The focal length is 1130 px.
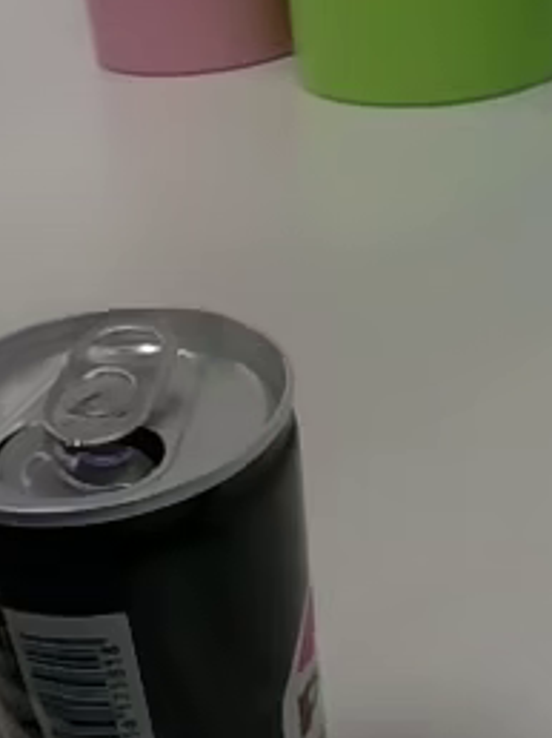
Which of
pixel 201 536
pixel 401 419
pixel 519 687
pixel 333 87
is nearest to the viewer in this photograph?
pixel 201 536

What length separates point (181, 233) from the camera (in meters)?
0.463

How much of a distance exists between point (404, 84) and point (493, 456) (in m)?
0.308

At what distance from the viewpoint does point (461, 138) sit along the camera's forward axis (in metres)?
0.525

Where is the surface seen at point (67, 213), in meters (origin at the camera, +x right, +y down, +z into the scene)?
(-0.092, -0.068, 0.496)

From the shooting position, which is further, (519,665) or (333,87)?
(333,87)

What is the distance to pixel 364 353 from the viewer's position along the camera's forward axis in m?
0.361

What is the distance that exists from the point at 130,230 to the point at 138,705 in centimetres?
34.7

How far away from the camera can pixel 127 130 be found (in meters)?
0.592

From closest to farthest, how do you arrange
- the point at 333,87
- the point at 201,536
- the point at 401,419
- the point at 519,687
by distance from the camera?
1. the point at 201,536
2. the point at 519,687
3. the point at 401,419
4. the point at 333,87

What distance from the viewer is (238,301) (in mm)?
400

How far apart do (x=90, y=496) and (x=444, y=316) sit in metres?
0.263

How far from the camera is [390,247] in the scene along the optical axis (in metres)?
0.428

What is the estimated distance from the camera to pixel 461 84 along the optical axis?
564 millimetres

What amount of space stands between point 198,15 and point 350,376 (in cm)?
36.8

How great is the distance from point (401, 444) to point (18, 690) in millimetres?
185

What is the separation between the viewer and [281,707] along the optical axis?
153mm

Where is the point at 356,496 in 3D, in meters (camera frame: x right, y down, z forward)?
(0.020, 0.033, 0.294)

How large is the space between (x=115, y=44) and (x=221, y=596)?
592 mm

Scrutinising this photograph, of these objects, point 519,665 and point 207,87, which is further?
point 207,87

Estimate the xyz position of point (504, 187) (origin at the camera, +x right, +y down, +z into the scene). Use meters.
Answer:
(0.092, -0.073, 0.471)

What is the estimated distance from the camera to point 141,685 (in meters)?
0.137
